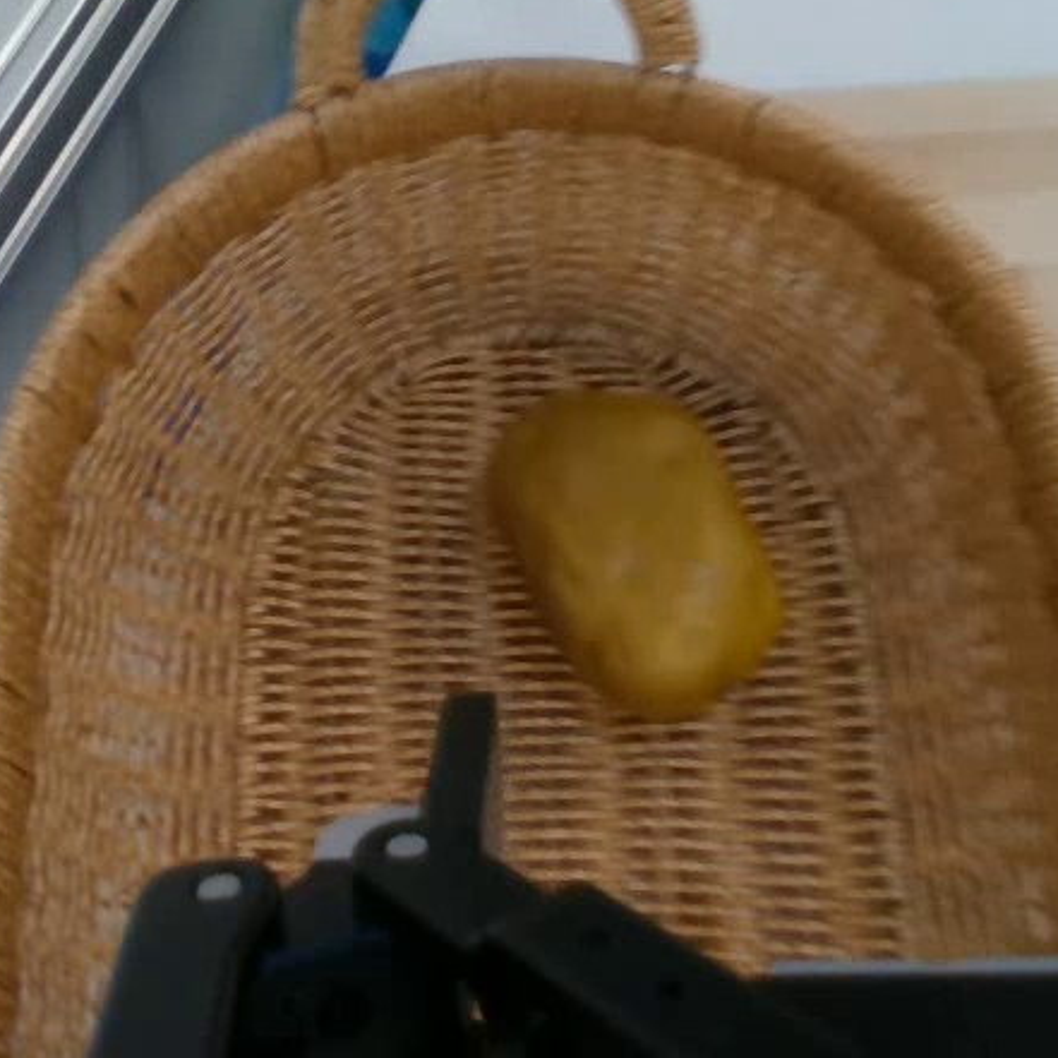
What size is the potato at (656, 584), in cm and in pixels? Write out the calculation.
True size ~ 8.8 cm
Edge pixels: (563, 397), (713, 697)
Apparent size = sqrt((713 - 563)**2 + (697 - 397)**2) = 335 px
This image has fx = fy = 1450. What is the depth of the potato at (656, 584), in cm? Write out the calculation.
Distance = focal length * true size / apparent size = 1450 * 8.8 / 335 = 38.1 cm
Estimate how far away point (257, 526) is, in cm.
41.5
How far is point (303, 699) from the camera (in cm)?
39.5
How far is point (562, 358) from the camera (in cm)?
43.4
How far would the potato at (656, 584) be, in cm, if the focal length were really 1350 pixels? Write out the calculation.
Distance = focal length * true size / apparent size = 1350 * 8.8 / 335 = 35.5 cm
